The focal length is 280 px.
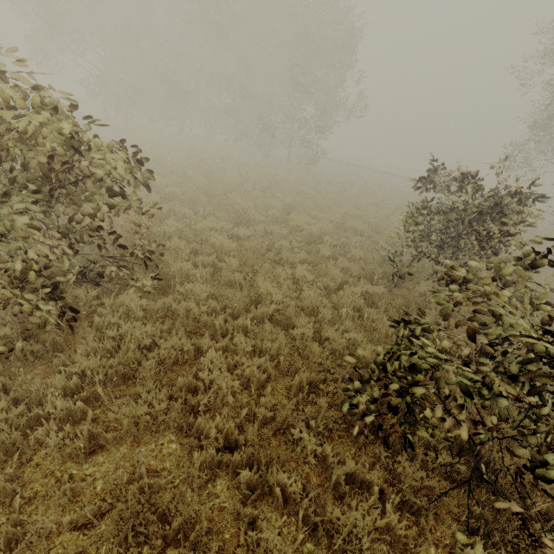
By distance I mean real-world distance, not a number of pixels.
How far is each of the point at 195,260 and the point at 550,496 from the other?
21.6ft

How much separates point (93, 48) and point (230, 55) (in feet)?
41.9

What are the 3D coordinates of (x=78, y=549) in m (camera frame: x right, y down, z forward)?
(-1.62, 2.22, 2.26)

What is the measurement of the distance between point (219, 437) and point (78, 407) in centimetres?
164

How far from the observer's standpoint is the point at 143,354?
13.6ft

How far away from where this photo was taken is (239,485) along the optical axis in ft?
9.83

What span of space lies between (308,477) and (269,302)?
3107 mm

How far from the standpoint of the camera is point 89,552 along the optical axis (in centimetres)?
243

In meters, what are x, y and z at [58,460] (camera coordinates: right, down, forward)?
(-2.34, 1.96, 2.96)

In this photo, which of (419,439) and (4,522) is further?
(419,439)

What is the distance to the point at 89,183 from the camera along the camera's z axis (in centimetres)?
371

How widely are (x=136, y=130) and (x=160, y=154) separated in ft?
34.3

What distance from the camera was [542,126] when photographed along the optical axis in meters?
14.7

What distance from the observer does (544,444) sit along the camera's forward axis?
80.9 inches

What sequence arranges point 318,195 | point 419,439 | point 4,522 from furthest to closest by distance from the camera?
point 318,195
point 419,439
point 4,522

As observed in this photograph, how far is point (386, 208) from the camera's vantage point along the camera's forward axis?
15.7 metres

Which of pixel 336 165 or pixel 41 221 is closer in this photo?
pixel 41 221

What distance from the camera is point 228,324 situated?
4.94m

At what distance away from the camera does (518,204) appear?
602 centimetres

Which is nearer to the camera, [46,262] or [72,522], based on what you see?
[72,522]

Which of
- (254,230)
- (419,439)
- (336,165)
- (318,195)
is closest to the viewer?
(419,439)

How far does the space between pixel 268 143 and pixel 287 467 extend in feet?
74.7

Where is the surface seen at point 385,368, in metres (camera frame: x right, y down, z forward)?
(1.26, 1.06, 3.21)
